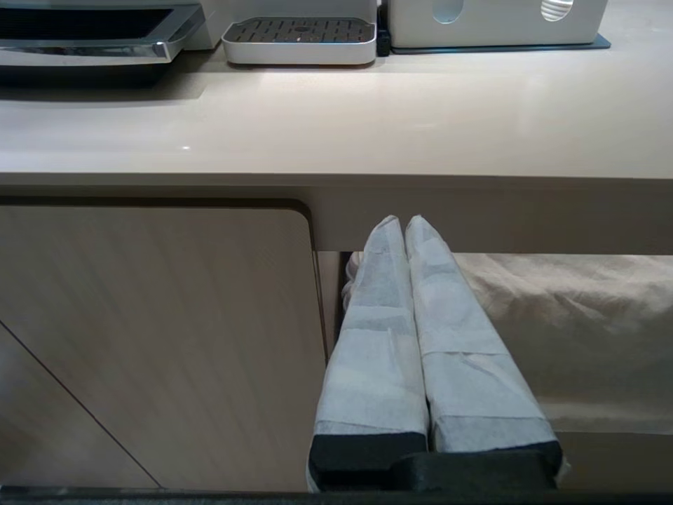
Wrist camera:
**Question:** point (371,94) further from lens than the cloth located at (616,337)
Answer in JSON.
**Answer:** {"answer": false}

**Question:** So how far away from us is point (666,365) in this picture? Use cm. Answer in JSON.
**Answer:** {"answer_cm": 71.0}

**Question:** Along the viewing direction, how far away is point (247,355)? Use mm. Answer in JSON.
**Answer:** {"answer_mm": 616}

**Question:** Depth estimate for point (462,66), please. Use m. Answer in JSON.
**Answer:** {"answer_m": 0.563}

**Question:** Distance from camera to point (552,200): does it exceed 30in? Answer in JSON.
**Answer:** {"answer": false}

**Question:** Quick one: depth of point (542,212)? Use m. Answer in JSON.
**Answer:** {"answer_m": 0.421}

